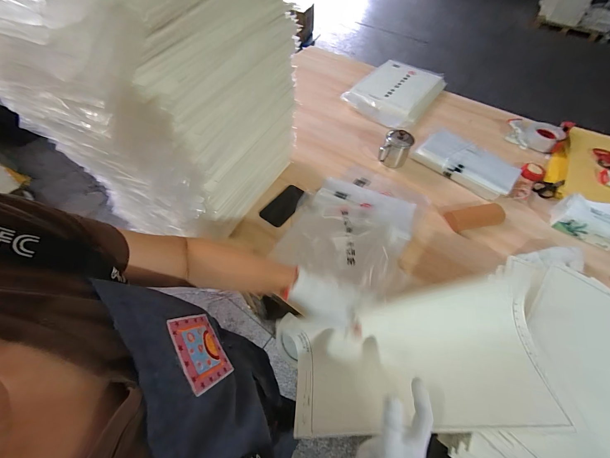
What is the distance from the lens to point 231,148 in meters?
0.505

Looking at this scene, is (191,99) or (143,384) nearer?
(143,384)

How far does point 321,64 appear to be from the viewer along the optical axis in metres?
1.306

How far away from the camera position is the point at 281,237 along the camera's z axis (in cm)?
69.8

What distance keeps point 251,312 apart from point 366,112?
3.691ft

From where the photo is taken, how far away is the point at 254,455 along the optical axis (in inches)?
10.11

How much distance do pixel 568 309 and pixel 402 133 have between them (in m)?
0.596

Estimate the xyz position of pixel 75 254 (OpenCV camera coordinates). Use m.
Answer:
(-0.206, 0.023, 0.230)

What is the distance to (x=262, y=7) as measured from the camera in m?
0.451

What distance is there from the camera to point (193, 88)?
0.364m

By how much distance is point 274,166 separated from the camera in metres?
0.733

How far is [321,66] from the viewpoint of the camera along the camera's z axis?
1.304 meters

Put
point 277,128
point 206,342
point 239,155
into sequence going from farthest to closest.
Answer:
point 277,128 → point 239,155 → point 206,342

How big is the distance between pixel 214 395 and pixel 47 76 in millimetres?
374

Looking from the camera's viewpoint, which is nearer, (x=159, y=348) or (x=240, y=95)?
(x=159, y=348)

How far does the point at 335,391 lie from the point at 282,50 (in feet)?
2.188

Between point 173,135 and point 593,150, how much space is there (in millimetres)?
1307

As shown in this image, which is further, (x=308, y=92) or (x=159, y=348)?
(x=308, y=92)

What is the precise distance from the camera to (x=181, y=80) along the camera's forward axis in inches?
13.41

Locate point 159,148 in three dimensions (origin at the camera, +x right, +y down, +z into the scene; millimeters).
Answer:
(-209, -116, 368)

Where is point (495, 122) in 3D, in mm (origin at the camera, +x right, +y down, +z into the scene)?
(757, -423, 1019)

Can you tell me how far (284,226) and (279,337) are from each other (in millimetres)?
613

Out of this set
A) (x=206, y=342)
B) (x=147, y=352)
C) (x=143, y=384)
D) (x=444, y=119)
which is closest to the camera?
(x=143, y=384)
